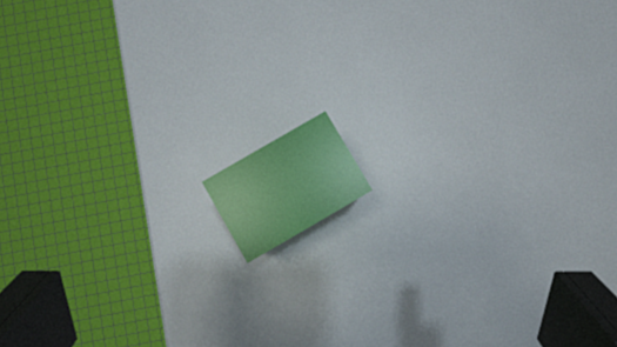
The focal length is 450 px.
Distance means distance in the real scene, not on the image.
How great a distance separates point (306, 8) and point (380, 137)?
7.6 centimetres

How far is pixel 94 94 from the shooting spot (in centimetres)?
96.4

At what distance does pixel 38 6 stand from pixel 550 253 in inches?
43.70

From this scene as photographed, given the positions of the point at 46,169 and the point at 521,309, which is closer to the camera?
the point at 521,309

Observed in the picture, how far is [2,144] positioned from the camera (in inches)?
37.60

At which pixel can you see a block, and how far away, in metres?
(286, 186), 0.171 metres

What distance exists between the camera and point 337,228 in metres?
0.222

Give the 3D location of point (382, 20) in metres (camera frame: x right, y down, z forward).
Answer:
(0.038, -0.078, 0.233)

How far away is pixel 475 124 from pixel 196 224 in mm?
147

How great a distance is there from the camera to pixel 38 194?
94.2cm

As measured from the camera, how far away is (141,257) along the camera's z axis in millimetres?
925

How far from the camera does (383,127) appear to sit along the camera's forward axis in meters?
0.227

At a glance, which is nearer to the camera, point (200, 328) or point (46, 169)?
point (200, 328)

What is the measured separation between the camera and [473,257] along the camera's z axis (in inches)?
8.63

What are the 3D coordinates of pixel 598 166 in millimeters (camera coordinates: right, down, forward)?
(144, -3, 223)

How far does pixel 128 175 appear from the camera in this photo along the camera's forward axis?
944 millimetres

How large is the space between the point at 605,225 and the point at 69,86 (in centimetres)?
101.0

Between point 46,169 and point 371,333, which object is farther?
point 46,169
